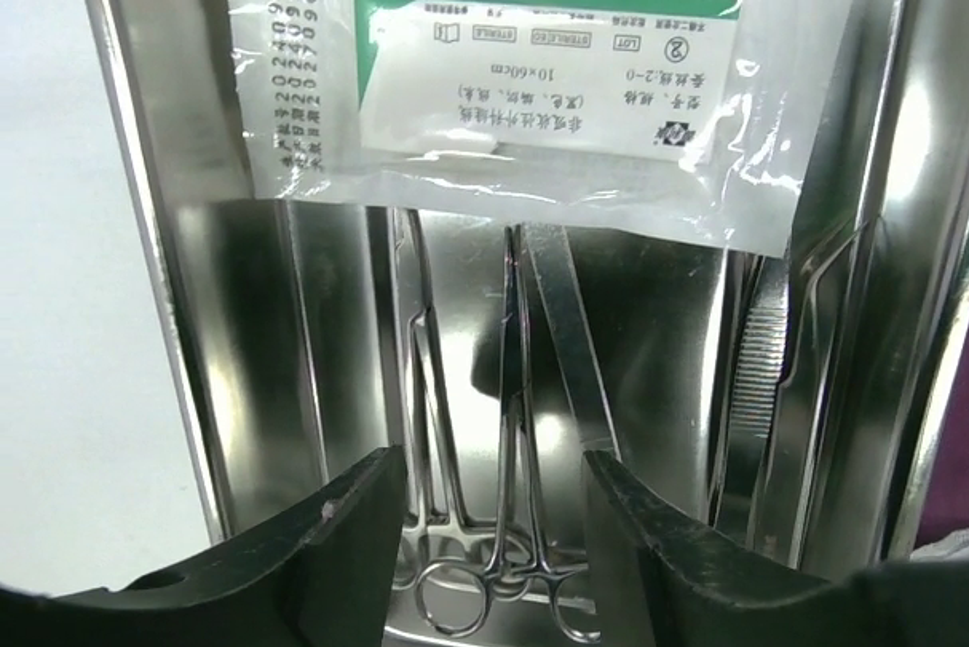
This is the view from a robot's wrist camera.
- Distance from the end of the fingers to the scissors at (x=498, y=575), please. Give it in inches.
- Roughly 2.3 in.
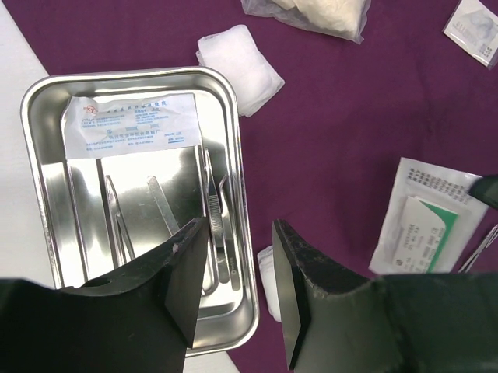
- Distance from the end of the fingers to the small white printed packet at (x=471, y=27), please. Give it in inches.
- Roughly 13.5 in.
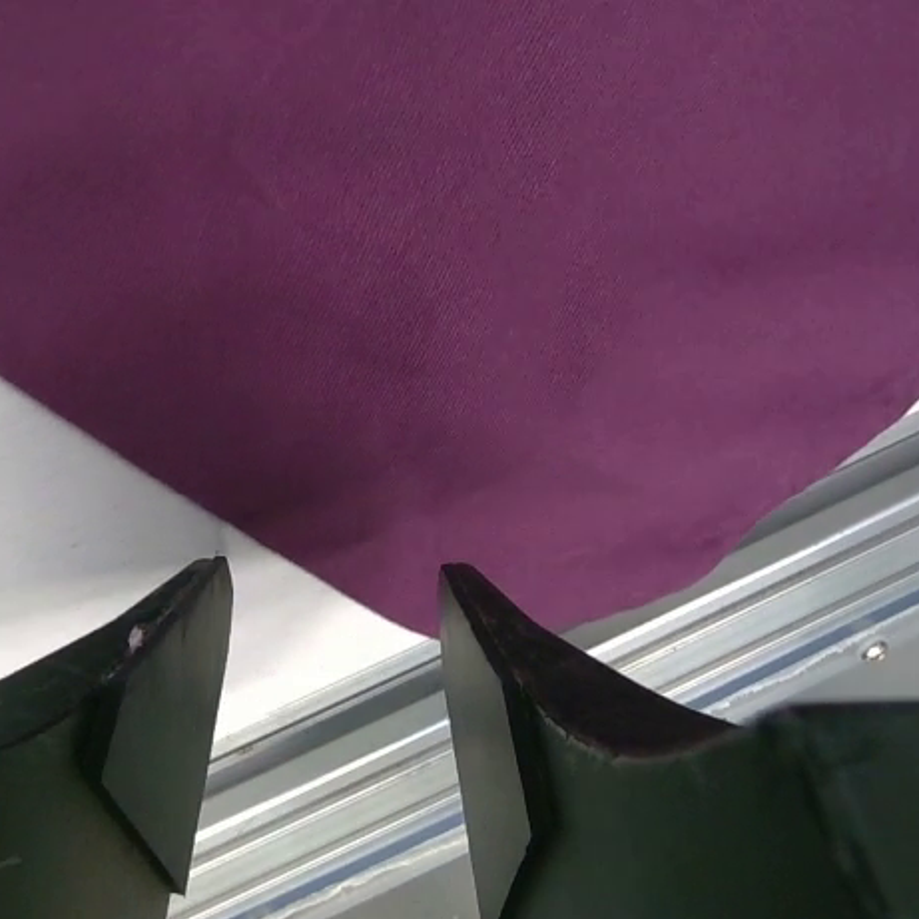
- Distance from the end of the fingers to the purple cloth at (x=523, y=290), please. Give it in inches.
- Roughly 2.5 in.
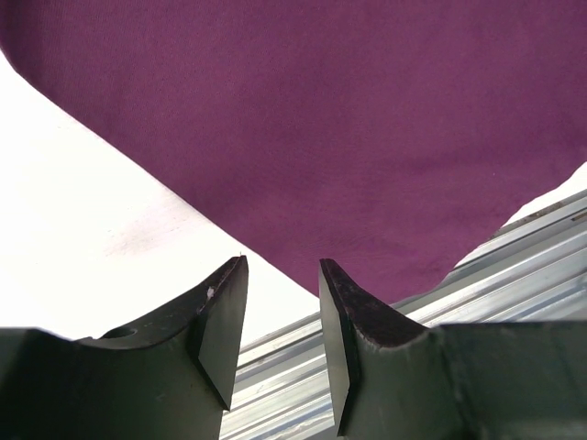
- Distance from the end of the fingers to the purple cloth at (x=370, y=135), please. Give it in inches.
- Roughly 3.4 in.
